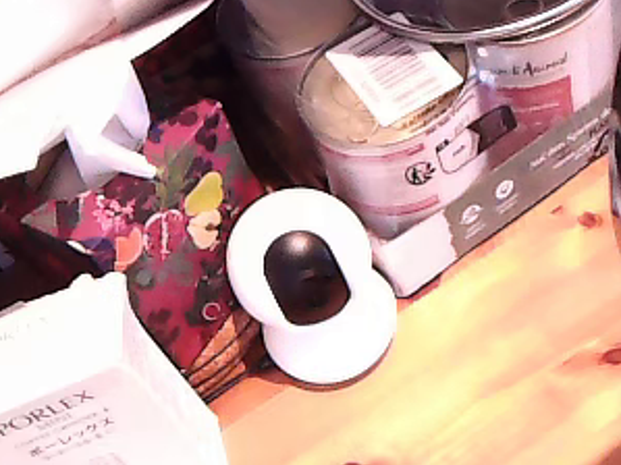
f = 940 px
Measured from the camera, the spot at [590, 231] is 67.1 cm away.
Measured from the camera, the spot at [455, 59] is 63.8 cm away.
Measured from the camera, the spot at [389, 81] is 63.9 cm away.
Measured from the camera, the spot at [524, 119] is 67.1 cm away.
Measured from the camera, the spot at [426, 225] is 65.7 cm away.
